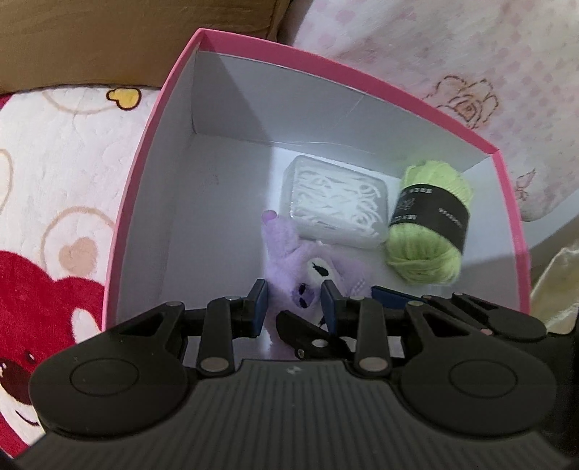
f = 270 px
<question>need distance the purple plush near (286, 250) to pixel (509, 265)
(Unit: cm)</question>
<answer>It's about 20.7 cm.</answer>
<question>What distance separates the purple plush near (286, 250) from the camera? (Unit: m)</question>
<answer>Looks like 0.166 m.</answer>
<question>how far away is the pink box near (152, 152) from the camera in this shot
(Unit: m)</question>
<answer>It's roughly 0.107 m from the lens.</answer>
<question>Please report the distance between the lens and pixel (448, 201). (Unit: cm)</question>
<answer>I'd estimate 20.6 cm.</answer>
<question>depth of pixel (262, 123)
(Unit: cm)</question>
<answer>Around 21.0 cm.</answer>
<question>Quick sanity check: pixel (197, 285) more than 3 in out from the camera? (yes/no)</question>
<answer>Yes.</answer>
